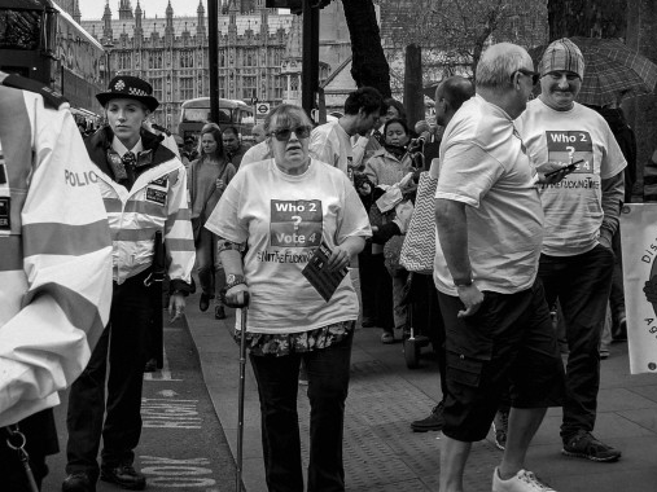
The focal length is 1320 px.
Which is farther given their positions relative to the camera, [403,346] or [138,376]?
[403,346]

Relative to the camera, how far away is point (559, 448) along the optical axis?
21.8ft

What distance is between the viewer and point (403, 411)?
8100 millimetres

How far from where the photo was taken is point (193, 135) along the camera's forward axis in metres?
24.0

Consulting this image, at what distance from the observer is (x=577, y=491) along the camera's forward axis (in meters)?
5.74

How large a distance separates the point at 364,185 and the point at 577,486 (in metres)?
5.26

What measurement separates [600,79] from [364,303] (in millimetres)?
4110

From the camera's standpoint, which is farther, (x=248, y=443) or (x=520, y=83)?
(x=248, y=443)

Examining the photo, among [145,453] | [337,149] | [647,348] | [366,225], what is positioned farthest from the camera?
[337,149]

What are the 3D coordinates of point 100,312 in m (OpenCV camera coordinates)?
(-0.44, 0.13, 2.55)

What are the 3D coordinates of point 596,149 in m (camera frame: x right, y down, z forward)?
(1.36, -0.49, 6.67)

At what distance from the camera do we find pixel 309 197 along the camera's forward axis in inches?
240

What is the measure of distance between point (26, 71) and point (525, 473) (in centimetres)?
2221

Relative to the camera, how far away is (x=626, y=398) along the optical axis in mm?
7836

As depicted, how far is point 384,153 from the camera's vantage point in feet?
36.7

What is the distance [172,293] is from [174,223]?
0.37 meters

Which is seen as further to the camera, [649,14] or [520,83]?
[649,14]

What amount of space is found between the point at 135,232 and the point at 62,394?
3718 millimetres

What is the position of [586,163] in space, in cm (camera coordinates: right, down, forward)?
(130, -41, 661)

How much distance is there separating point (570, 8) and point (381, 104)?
5.98 feet

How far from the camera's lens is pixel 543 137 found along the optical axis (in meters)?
6.67

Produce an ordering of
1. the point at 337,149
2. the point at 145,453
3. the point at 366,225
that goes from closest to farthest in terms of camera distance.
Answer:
1. the point at 366,225
2. the point at 145,453
3. the point at 337,149

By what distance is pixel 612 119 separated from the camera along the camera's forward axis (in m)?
8.95
